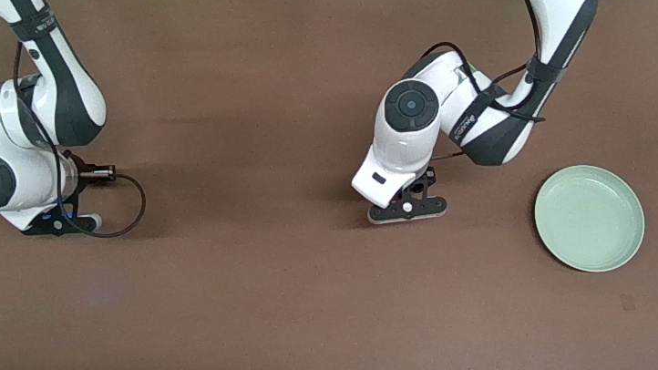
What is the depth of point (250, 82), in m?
1.183
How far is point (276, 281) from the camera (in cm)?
105.2
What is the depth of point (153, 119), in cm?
115.9
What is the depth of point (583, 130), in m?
1.144
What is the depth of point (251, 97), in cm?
117.0
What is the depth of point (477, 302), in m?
1.041
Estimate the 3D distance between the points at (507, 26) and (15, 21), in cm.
89.7
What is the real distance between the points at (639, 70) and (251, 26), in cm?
78.7
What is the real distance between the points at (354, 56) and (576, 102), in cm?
44.7
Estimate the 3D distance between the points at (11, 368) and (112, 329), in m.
0.176
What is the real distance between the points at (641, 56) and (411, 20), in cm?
46.6
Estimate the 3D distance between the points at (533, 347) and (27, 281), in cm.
89.1
